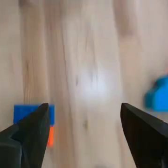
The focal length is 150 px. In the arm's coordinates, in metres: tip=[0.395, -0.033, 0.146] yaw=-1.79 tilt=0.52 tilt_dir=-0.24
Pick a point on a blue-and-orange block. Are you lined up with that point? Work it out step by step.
Blue-and-orange block: pixel (23, 111)
Where the gripper would land: (75, 110)
Error right in the picture ≈ -0.081 m
Error up in the picture ≈ -0.003 m
Picture right, in the arm's axes = (cos(yaw), sin(yaw)) = (cos(-1.79), sin(-1.79)) = (-0.217, -0.976)
Picture up, in the arm's axes = (-sin(yaw), cos(yaw)) = (0.976, -0.217)
Move = error right × picture right + error up × picture up = -0.081 × (-0.217, -0.976) + (-0.003) × (0.976, -0.217) = (0.015, 0.080) m
New position = tip + move = (0.395, -0.033) + (0.015, 0.080) = (0.410, 0.047) m
Distance to move = √(0.015² + 0.080²) = 0.081 m
Lined up (within 0.02 m)? 0.081 ≥ 0.02, so no
